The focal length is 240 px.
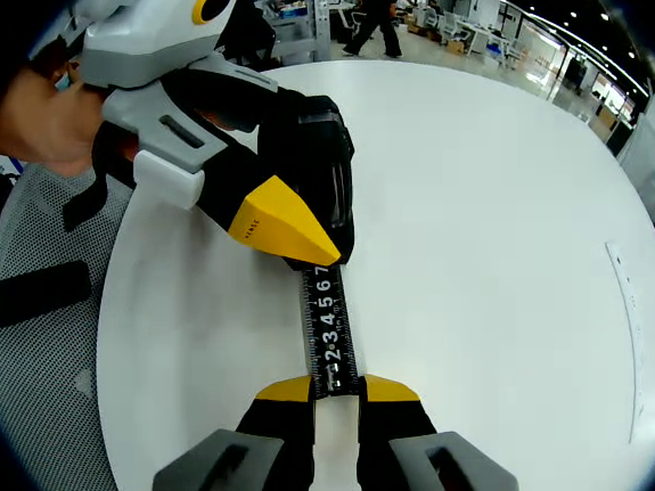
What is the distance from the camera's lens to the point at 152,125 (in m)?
0.076

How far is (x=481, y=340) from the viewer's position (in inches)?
5.14

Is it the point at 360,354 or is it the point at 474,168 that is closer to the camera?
the point at 360,354

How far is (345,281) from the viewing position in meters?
0.159

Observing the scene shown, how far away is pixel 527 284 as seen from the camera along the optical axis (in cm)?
14.4

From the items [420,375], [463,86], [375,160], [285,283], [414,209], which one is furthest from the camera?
[463,86]

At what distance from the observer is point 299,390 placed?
0.085m

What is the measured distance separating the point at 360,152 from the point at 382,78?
0.692 ft

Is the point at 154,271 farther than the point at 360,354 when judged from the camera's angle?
Yes

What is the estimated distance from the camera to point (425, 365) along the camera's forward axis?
5.05 inches

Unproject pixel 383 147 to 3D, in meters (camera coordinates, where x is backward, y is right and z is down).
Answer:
(-0.221, 0.054, -0.098)

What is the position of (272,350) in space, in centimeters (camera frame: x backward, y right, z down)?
(-14.0, -3.5, 6.6)

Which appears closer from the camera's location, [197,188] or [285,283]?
[197,188]

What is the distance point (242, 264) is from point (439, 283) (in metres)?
0.142

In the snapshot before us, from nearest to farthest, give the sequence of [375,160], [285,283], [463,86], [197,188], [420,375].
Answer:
[197,188]
[420,375]
[285,283]
[375,160]
[463,86]

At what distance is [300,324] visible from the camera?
0.147 m

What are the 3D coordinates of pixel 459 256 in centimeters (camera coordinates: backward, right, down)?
(-16.1, 9.8, 0.8)

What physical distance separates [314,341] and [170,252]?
157 millimetres

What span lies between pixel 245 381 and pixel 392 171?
0.203 metres

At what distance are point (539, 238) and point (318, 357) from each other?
0.720ft

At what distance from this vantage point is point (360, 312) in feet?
0.487

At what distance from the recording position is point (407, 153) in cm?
21.5

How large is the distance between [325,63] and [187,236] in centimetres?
40.7
